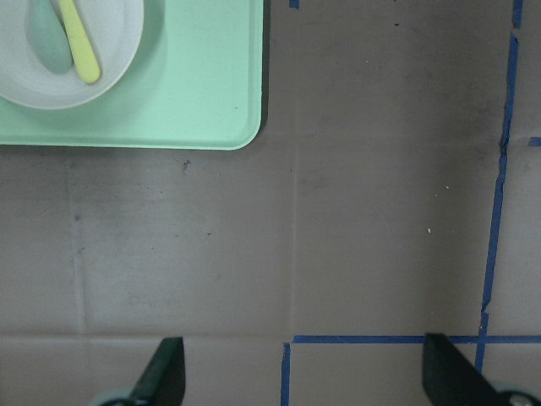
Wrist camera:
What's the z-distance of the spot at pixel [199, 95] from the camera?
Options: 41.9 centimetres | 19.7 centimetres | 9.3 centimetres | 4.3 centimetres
41.9 centimetres

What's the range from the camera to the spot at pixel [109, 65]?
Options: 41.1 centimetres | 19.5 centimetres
41.1 centimetres

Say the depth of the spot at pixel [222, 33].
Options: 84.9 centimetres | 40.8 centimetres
40.8 centimetres

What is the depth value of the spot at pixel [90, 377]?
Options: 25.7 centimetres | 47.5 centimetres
47.5 centimetres

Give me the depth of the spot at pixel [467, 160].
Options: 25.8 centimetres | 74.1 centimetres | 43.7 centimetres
43.7 centimetres

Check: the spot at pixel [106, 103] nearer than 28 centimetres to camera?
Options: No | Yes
No

